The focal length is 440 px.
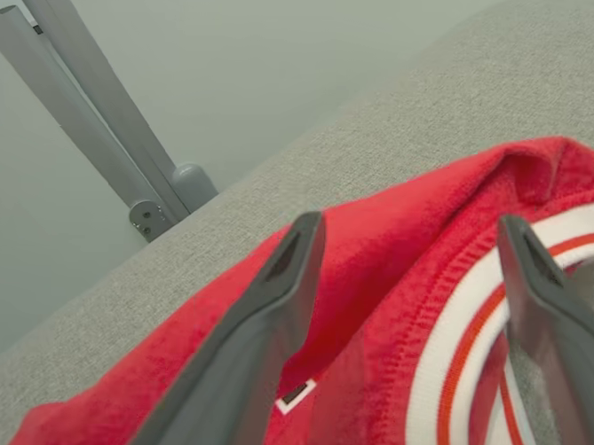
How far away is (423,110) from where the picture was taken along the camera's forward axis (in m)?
0.306

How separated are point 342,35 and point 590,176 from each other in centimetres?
58.4

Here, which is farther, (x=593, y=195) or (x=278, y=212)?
(x=278, y=212)

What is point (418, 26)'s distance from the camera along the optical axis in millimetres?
734

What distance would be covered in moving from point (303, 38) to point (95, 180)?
32.2 cm

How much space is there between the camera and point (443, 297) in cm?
11.5

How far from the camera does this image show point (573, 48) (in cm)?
31.8

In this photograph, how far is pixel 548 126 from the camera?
24.8 centimetres

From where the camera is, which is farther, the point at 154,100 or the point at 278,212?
the point at 154,100

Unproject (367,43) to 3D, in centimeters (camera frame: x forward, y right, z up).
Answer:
(68.4, 11.2, 29.0)

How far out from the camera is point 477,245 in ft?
0.389

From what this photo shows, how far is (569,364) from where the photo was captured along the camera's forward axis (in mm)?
62

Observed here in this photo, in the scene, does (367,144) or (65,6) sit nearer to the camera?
(367,144)

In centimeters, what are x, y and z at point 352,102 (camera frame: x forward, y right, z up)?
(37.2, 4.7, 10.5)

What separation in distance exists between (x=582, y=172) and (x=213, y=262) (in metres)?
0.190

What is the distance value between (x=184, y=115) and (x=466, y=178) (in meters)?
0.498

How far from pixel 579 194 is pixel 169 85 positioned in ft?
1.651

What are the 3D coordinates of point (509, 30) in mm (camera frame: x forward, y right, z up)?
(379, 201, 186)

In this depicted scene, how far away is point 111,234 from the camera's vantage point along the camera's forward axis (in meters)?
0.577

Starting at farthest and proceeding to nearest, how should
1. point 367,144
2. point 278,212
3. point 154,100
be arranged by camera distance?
point 154,100 > point 367,144 > point 278,212

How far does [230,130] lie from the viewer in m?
0.615

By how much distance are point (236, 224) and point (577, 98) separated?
0.790 ft

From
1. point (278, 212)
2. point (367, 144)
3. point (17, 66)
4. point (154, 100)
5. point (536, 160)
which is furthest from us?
point (154, 100)
